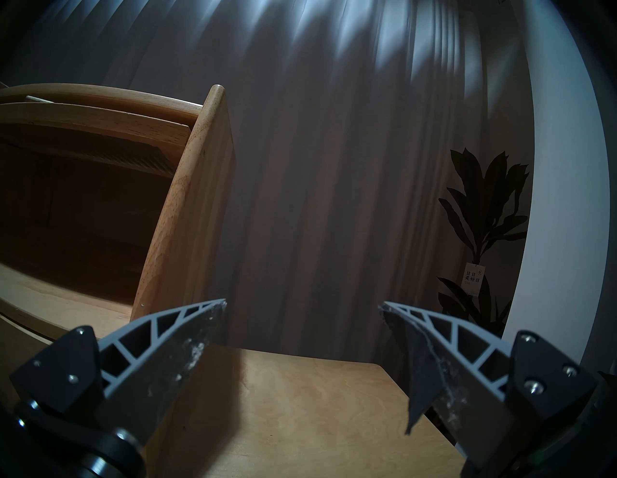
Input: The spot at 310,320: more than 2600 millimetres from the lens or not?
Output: No
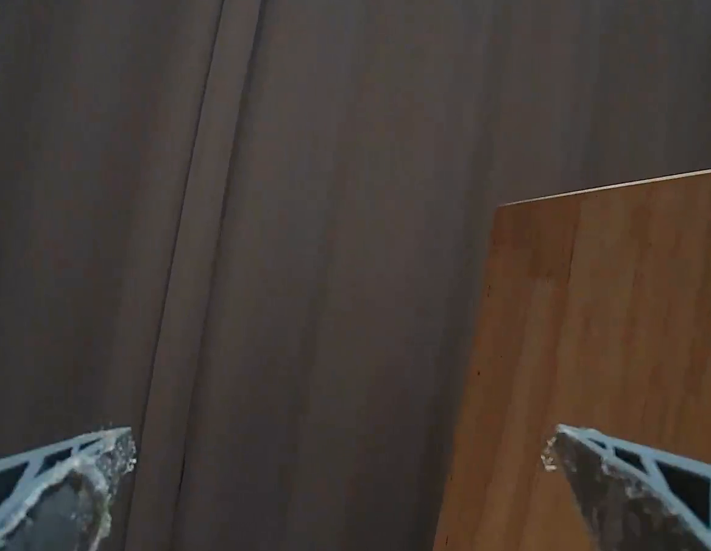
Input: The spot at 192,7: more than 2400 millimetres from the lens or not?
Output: No
